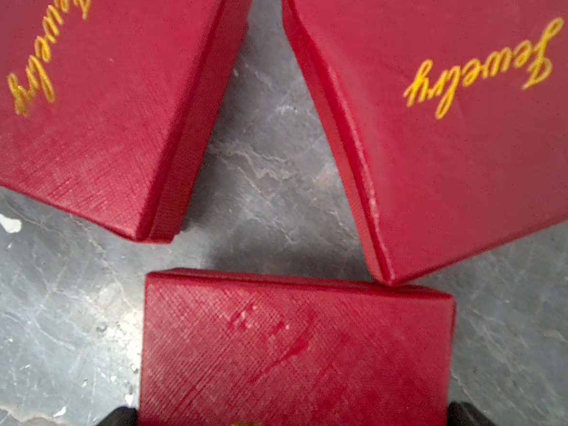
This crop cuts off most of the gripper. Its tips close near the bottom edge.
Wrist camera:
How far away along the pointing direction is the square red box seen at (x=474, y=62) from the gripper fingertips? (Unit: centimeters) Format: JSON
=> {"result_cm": 3.3}
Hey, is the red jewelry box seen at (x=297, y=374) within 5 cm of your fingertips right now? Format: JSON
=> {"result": true}
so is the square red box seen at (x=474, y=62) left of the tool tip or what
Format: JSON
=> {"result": false}
